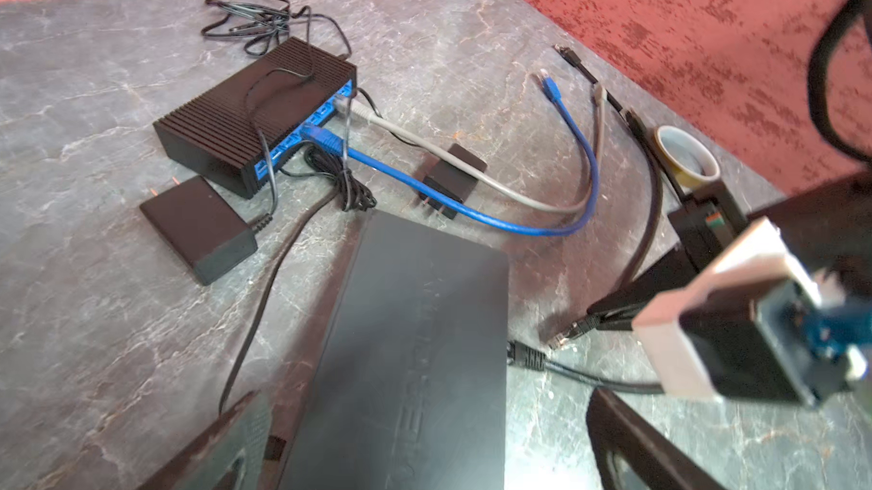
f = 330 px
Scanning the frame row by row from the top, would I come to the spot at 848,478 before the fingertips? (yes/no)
No

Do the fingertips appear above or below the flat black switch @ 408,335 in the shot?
Below

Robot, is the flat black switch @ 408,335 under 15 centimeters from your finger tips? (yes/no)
Yes

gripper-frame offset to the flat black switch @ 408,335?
0.9 centimeters left, 4.5 centimeters down and 7.3 centimeters forward

